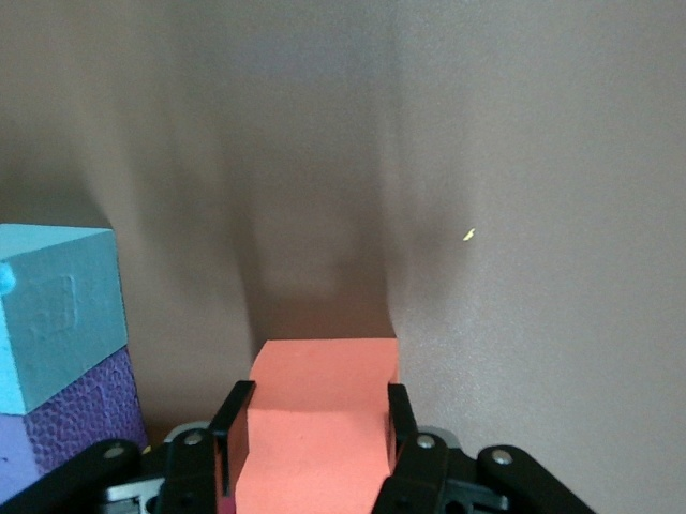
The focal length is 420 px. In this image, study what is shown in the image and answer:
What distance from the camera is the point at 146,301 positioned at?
0.199 metres

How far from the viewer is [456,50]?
0.159 metres

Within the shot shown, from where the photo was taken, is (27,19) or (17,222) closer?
(27,19)

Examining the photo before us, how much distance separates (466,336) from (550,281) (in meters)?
0.043

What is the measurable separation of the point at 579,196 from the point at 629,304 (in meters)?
0.052

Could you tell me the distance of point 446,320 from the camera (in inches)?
7.27

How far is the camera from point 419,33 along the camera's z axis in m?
0.159

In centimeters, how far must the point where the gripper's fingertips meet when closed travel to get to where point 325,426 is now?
2.8

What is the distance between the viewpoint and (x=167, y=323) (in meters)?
0.201

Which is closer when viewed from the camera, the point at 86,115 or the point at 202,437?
the point at 202,437

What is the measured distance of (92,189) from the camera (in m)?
0.189

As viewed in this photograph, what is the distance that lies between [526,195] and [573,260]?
3.5 centimetres

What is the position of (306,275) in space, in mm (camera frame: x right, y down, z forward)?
(-18, 6, 186)

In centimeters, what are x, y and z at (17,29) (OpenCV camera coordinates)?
(-13.9, -9.8, 17.5)

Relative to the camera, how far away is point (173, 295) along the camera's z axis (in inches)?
7.74

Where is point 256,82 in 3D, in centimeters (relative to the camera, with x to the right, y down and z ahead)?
(-3.7, -7.3, 16.9)

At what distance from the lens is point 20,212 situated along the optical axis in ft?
0.641

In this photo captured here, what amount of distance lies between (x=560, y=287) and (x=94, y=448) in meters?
0.175

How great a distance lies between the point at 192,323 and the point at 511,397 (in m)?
0.154

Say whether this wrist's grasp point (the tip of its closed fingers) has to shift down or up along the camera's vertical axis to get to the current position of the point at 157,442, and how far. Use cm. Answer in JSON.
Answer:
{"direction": "down", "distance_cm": 3.4}

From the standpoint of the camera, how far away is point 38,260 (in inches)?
5.99

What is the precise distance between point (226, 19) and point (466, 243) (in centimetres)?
13.4

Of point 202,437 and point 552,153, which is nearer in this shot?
point 202,437

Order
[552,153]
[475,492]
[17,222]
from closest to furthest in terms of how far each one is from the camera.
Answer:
[475,492] → [552,153] → [17,222]

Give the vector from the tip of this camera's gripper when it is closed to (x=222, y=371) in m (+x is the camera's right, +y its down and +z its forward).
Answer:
(-0.050, -0.009, 0.039)

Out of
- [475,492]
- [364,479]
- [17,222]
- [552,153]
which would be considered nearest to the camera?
[475,492]

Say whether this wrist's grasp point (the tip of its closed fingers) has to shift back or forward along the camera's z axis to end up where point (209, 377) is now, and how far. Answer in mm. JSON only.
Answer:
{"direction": "forward", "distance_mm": 41}
